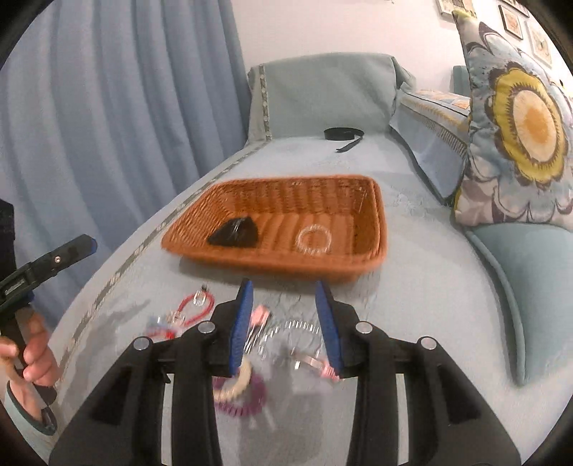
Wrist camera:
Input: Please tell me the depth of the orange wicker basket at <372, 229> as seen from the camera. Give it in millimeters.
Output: approx. 233 millimeters
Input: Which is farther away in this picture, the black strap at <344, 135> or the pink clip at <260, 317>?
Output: the black strap
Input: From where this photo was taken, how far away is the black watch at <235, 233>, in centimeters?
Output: approx. 27.9 centimeters
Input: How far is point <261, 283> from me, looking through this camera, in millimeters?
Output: approx. 273 millimeters
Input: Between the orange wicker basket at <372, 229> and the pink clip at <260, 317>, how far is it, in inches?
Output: approx. 6.1 inches
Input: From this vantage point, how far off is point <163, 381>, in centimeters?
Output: approx. 5.5 centimeters
